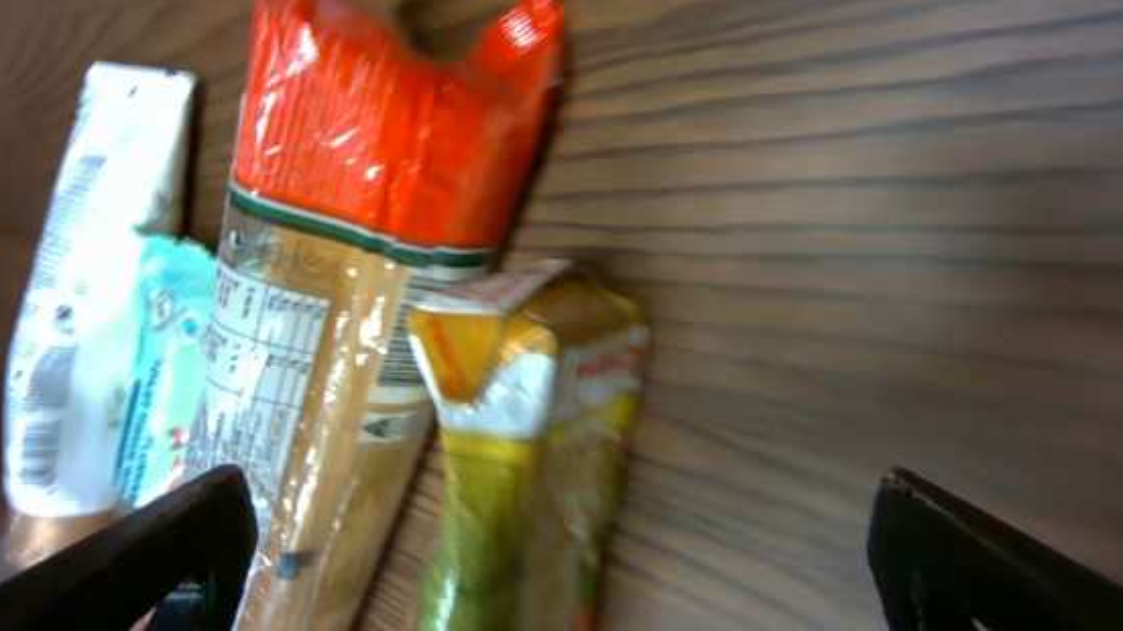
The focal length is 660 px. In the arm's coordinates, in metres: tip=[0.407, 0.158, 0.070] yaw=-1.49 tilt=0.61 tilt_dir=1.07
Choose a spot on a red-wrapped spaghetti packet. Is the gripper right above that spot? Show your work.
Red-wrapped spaghetti packet: pixel (385, 153)
Spot straight below the gripper: (717, 374)
Gap right in the image ≈ -0.069 m
Gap up in the image ≈ 0.053 m
Image right, in the arm's axes = (cos(yaw), sin(yaw)) = (cos(-1.49), sin(-1.49)) = (0.081, -0.997)
Image up, in the arm's axes = (-sin(yaw), cos(yaw)) = (0.997, 0.081)
Move = gap right × image right + gap up × image up = -0.069 × (0.081, -0.997) + 0.053 × (0.997, 0.081) = (0.047, 0.073) m
New position = tip + move = (0.407, 0.158) + (0.047, 0.073) = (0.454, 0.231) m
Length of the move = √(0.047² + 0.073²) = 0.087 m
Lined up (within 0.02 m)? 0.087 ≥ 0.02, so no
